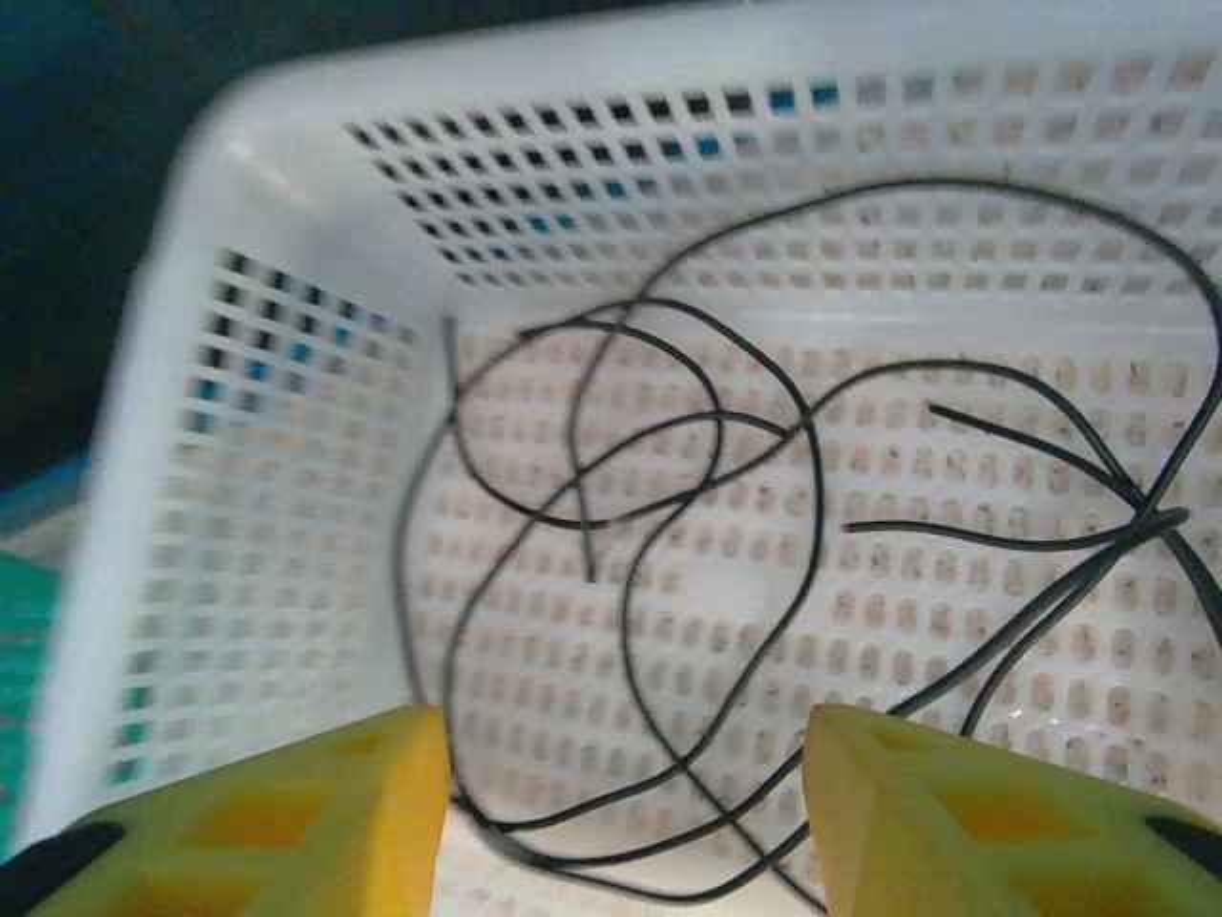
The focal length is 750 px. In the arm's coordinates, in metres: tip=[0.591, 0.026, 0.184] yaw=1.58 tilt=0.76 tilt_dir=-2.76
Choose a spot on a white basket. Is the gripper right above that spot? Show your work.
White basket: pixel (575, 148)
Spot straight below the gripper: (784, 684)
Gap right in the image ≈ -0.040 m
Gap up in the image ≈ 0.150 m
Image right, in the arm's axes = (cos(yaw), sin(yaw)) = (cos(1.58), sin(1.58)) = (-0.009, 1.000)
Image up, in the arm's axes = (-sin(yaw), cos(yaw)) = (-1.000, -0.009)
Move = gap right × image right + gap up × image up = -0.040 × (-0.009, 1.000) + 0.150 × (-1.000, -0.009) = (-0.150, -0.041) m
New position = tip + move = (0.591, 0.026) + (-0.150, -0.041) = (0.441, -0.015) m
Distance to move = √((-0.150)² + (-0.041)²) = 0.156 m
Lined up (within 0.02 m)? 0.156 ≥ 0.02, so no
